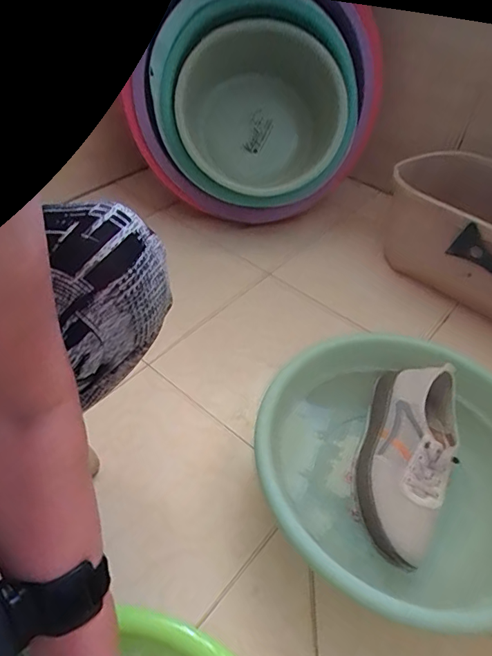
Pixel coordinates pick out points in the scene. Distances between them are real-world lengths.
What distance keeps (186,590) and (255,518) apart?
0.109 metres

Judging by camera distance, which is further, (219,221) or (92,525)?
(219,221)

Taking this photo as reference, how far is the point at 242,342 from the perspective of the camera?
0.767 metres

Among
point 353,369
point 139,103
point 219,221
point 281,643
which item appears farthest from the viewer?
point 219,221

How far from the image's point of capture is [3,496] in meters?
0.294

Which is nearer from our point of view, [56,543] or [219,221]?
[56,543]

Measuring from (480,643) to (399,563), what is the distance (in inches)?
4.95

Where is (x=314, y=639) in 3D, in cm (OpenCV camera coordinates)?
(7.2, 32.8, 49.1)

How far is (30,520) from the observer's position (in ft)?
0.974

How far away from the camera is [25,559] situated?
0.298 m

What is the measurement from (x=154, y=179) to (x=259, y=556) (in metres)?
0.791

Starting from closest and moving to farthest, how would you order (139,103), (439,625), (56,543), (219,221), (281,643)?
(56,543) → (439,625) → (281,643) → (139,103) → (219,221)

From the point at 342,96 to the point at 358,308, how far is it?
0.412 meters

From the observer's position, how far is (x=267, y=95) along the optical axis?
94.6 centimetres

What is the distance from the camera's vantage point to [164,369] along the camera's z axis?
714 mm

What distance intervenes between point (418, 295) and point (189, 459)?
1.902 ft

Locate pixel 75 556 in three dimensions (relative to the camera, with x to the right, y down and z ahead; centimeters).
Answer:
(-11.3, 15.2, 30.9)

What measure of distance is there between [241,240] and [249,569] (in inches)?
23.70

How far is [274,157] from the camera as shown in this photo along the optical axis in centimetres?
95.3

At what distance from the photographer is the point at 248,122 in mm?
953

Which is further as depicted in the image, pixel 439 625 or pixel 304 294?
pixel 304 294

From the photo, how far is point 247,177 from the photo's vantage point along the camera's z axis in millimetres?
954

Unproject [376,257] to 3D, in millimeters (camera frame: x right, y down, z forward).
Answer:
(273, -147, 968)
